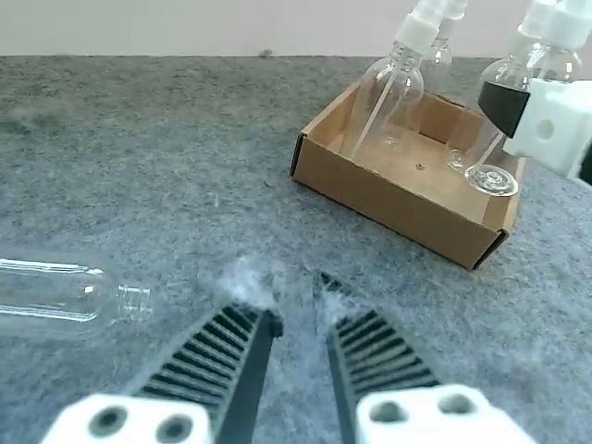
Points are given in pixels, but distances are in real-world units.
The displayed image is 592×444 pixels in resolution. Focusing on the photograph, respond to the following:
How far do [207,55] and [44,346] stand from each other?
1.139ft

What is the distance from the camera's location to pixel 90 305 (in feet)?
0.712

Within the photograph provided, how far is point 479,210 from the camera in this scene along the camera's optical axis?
0.336 metres

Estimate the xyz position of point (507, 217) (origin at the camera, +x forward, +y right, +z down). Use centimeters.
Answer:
(26.9, 13.5, -0.2)

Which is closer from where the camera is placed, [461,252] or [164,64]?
[461,252]

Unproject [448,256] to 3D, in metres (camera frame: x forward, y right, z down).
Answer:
(0.289, 0.105, 0.025)

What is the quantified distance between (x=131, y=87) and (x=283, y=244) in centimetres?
21.6

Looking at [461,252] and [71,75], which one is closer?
[461,252]

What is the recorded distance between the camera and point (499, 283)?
0.933ft

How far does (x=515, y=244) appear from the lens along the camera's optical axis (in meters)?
0.317

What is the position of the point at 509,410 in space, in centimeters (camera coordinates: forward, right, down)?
(22.0, 11.2, 10.0)

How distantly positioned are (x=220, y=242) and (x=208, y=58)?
25.5cm

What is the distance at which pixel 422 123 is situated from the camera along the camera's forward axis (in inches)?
15.75

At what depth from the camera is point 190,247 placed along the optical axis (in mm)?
256

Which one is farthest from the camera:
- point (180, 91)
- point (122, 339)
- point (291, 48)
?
point (291, 48)

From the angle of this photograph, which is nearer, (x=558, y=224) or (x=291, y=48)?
(x=558, y=224)

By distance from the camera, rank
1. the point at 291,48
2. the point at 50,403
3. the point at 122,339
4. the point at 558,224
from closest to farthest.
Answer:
the point at 50,403 → the point at 122,339 → the point at 558,224 → the point at 291,48

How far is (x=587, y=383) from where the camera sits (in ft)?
0.792

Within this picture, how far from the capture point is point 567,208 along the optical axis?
0.365 meters

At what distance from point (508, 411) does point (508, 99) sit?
165 millimetres

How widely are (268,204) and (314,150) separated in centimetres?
5.0

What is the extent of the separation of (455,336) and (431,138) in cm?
21.8

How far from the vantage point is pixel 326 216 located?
0.299m
